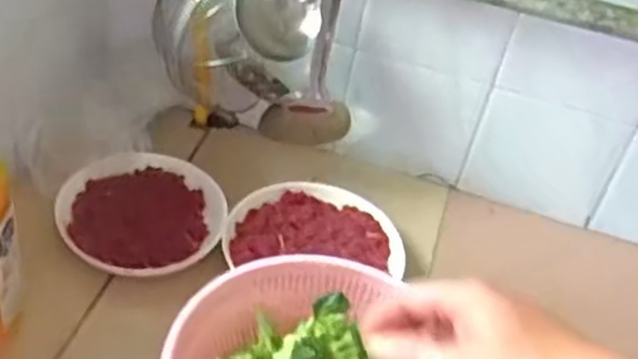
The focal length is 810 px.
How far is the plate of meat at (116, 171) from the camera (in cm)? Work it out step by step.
Opposite edges: (53, 213), (228, 213)
Actual span ≈ 18.0 cm
Span in the image = 228 - 53 = 175 px
Depth = focal length · actual span / span in the image = 810 · 18.0 / 175 = 83.3 cm
